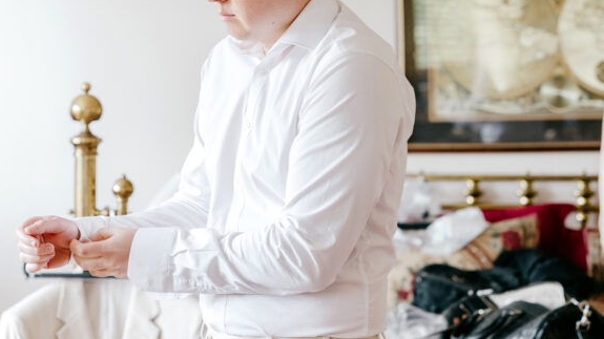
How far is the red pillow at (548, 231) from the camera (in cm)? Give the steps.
Edge pixels: (482, 208), (586, 257)
True span ≈ 37.3 cm
Span in pixels = √((586 − 482)² + (257 − 208)²) = 115 px
Focal length ≈ 1090 px
Distance = focal length × true span ÷ span in pixels = 1090 × 37.3 ÷ 115 = 353.5 cm
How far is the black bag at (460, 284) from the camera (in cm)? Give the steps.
Edge pixels: (413, 287), (518, 287)
True span ≈ 28.7 cm
Span in pixels = 518 − 413 = 105 px
Distance = focal length × true span ÷ span in pixels = 1090 × 28.7 ÷ 105 = 297.9 cm
